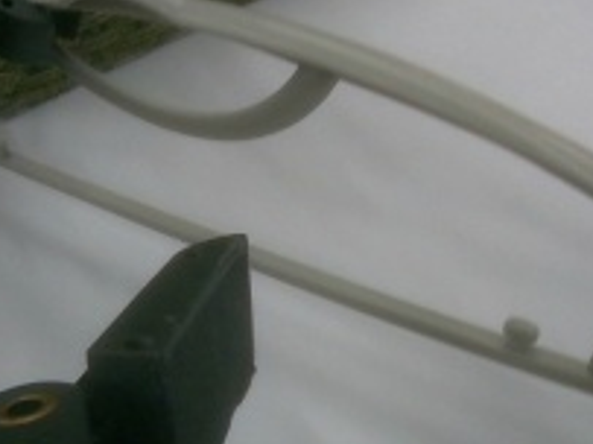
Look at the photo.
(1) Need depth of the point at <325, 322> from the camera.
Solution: about 25.3 cm
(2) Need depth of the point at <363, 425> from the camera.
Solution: about 22.4 cm
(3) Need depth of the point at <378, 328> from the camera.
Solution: about 24.7 cm
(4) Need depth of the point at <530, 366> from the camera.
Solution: about 22.2 cm
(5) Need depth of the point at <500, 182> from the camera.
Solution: about 28.2 cm
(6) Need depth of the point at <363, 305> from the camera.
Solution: about 25.4 cm
